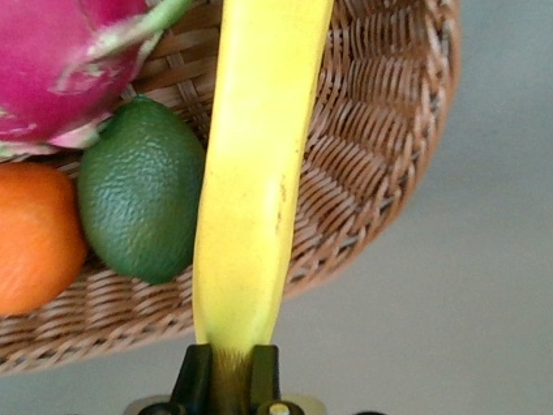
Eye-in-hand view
- Pick the farther one: the spot at (454, 7) or the spot at (402, 238). Use a full sentence.
- Of the spot at (454, 7) and the spot at (402, 238), the camera is farther from the spot at (402, 238).
- I want to know how far the spot at (454, 7) is from the spot at (262, 46). (in mm) Use a full sentence.
- Measured in 3D, the distance from the spot at (454, 7) to the spot at (262, 46) is 100 mm.
- How long would a straight line from the spot at (494, 290) to the spot at (243, 60) be? (in mm) Use a full sentence.
- The vector from the spot at (494, 290) to the spot at (243, 60) has a length of 255 mm.
- Can you tell me whether the spot at (406, 386) or the spot at (102, 193) is closer to the camera? Use a full sentence.
- Looking at the spot at (406, 386) and the spot at (102, 193), the camera sits closer to the spot at (102, 193).
- Work out how far the spot at (406, 386) is from the spot at (102, 193). (in mm) Use a full sentence.
- The segment joining the spot at (406, 386) and the spot at (102, 193) has a length of 246 mm.
